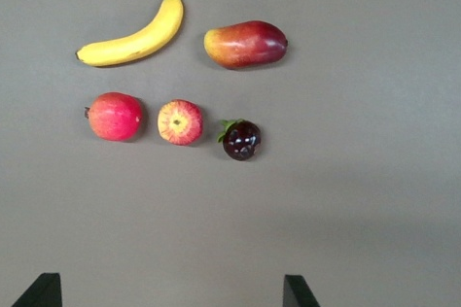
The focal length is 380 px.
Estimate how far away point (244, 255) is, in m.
0.628
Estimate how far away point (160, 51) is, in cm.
60.8
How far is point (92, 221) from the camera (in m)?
0.647
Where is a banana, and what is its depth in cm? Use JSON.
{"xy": [137, 36], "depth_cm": 57.5}
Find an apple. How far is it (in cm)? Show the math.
Position in the image: (181, 121)
Endpoints: (157, 122), (202, 122)
Apparent size = 202 − 157 = 45 px
Actual size ≈ 6.7 cm
Depth = focal length × actual size / apparent size = 380 × 6.7 / 45 = 56.6 cm
